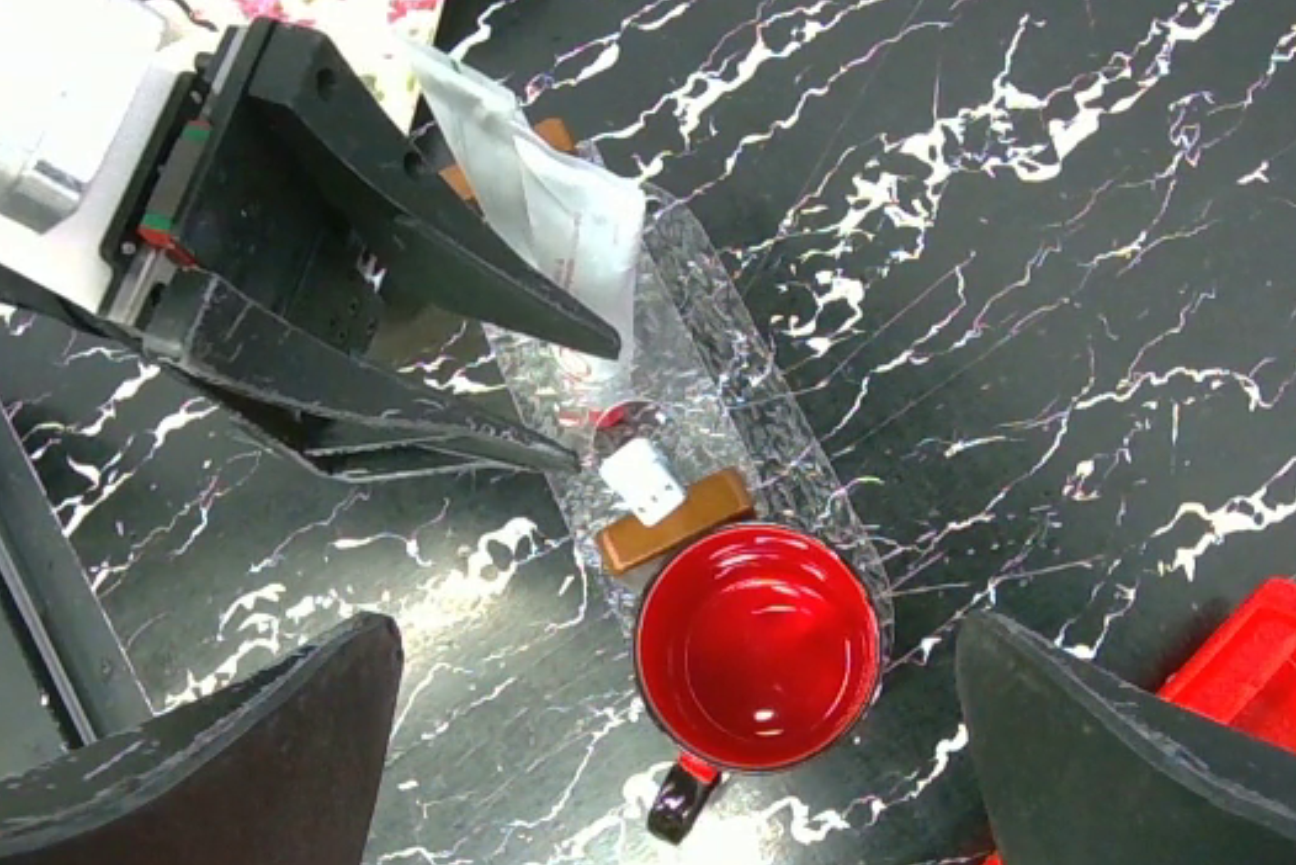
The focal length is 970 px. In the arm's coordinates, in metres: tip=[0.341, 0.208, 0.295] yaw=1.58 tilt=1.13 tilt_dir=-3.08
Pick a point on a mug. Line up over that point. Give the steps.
Mug: pixel (757, 649)
Spot straight below the gripper: (759, 721)
Offset right in the picture: about 0.000 m
Offset up in the picture: about 0.027 m
Picture right, in the arm's axes = (cos(yaw), sin(yaw)) = (cos(1.58), sin(1.58)) = (-0.009, 1.000)
Picture up, in the arm's axes = (-sin(yaw), cos(yaw)) = (-1.000, -0.009)
Move = offset right * picture right + offset up * picture up = 0.000 * (-0.009, 1.000) + 0.027 * (-1.000, -0.009) = (-0.027, 0.000) m
Goal = tip + move = (0.341, 0.208) + (-0.027, 0.000) = (0.314, 0.208) m
Distance to move = sqrt((-0.027)^2 + 0.000^2) = 0.027 m
Lined up to begin with (within 0.02 m)? 0.027 >= 0.02, so no
